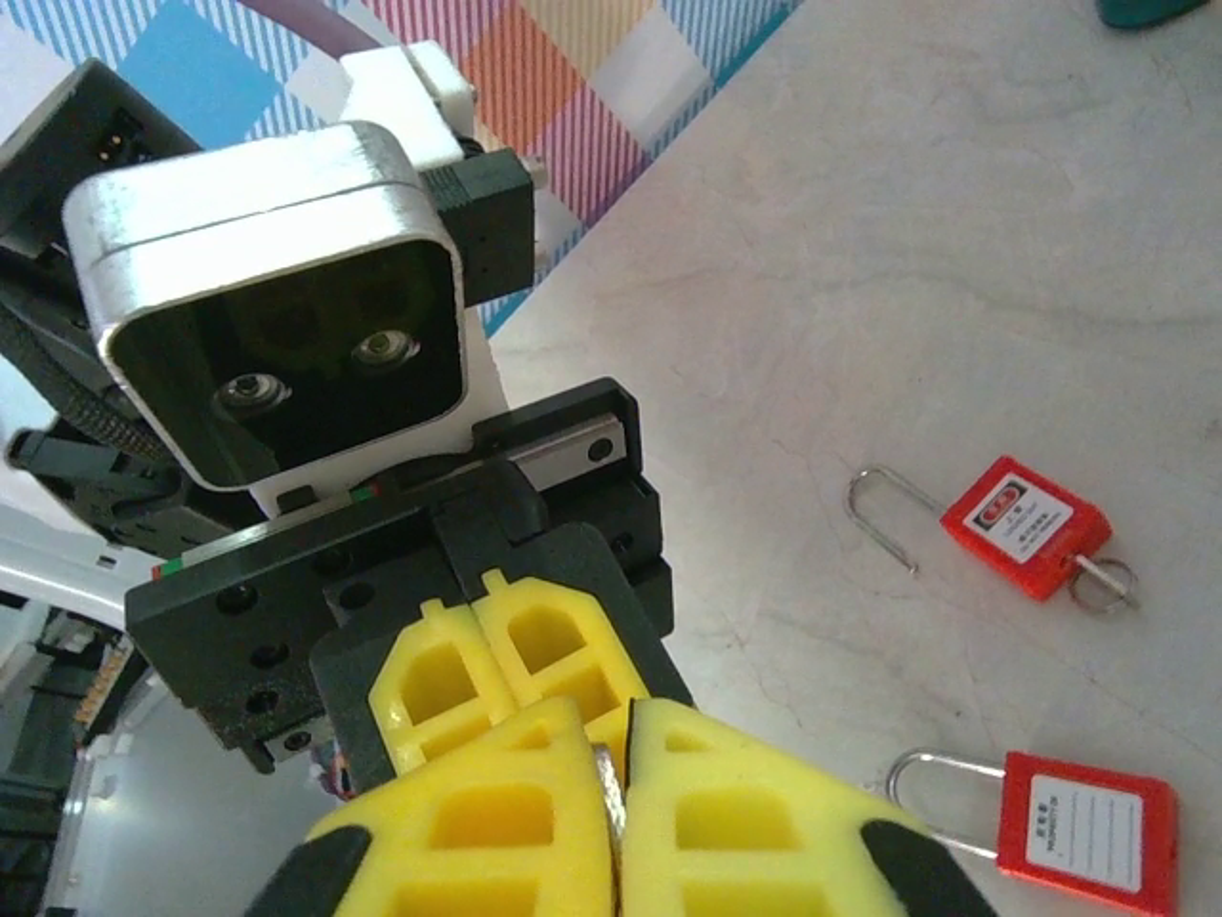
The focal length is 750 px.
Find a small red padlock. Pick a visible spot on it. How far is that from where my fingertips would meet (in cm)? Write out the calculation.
Where the fingertips would meet: at (614, 744), depth ≈ 9.3 cm
Small red padlock: at (1093, 831), depth ≈ 22.9 cm
Ahead = object depth − fingertip depth = 22.9 − 9.3 = 13.6 cm
Right of the fingertips ≈ 15.0 cm
Down from the fingertips ≈ 7.9 cm
Straight-line distance = √(ahead² + right² + down²) = √(13.6² + 15.0² + 7.9²) = 21.7 cm
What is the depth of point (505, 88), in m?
0.629
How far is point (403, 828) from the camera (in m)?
0.063
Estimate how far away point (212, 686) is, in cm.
13.2
